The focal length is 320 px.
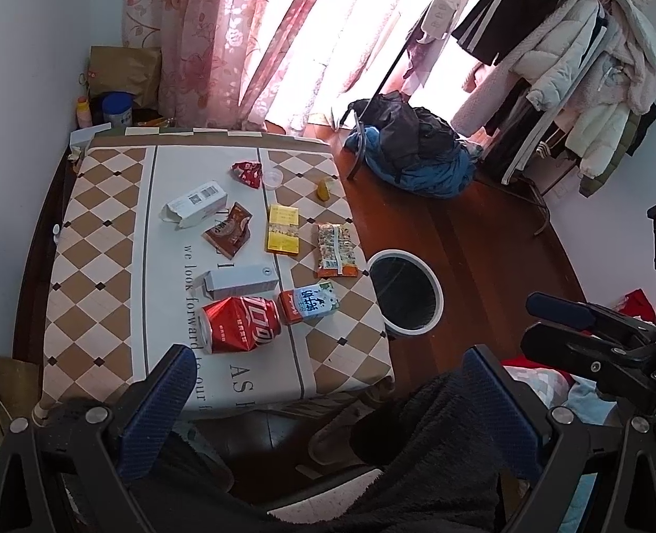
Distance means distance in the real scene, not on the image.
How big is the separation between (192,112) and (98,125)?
0.406m

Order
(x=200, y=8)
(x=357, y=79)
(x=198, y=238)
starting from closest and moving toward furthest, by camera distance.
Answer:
(x=198, y=238) → (x=200, y=8) → (x=357, y=79)

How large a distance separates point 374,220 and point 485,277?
61.4 centimetres

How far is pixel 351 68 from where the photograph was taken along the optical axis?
3.933 ft

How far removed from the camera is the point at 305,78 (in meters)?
1.145

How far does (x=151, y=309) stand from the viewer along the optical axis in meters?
0.435

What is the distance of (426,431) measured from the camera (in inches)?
18.46

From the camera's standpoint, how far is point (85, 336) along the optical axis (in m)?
0.372

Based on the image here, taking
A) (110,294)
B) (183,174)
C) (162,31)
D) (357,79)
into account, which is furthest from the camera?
(357,79)

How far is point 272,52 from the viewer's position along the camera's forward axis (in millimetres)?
976

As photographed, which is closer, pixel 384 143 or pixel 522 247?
pixel 384 143

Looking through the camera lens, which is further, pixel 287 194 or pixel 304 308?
pixel 287 194

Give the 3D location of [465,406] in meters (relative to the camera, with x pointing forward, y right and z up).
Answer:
(0.480, 0.234, -0.241)

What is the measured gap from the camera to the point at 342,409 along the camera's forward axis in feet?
2.799

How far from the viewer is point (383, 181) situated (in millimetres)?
1470

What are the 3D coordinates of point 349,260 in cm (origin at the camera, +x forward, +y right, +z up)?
(59.9, 3.9, 1.2)

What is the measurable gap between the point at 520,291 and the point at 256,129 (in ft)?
4.994

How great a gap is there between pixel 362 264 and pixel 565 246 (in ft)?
6.403

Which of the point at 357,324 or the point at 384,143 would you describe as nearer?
the point at 357,324

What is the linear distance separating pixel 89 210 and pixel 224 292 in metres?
0.307

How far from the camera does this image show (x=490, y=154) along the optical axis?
1348 mm

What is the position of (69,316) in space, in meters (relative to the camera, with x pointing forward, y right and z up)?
(0.372, -0.395, -0.081)

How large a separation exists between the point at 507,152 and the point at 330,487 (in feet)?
4.807
